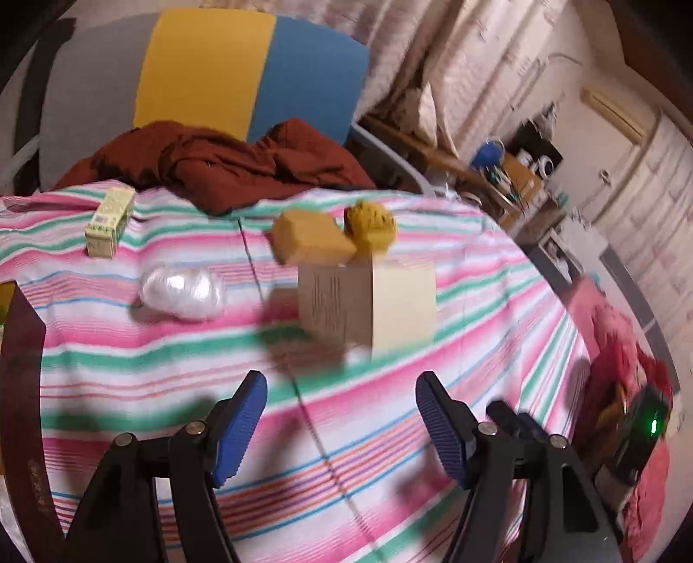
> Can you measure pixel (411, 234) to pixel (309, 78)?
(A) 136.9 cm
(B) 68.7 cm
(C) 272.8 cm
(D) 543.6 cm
(B) 68.7 cm
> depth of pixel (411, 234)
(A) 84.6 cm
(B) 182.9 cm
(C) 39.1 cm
(C) 39.1 cm
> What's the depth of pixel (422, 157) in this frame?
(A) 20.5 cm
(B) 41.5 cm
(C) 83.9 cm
(C) 83.9 cm
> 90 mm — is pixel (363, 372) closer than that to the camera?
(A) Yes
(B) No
(B) No
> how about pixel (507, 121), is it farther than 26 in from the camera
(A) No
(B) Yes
(B) Yes
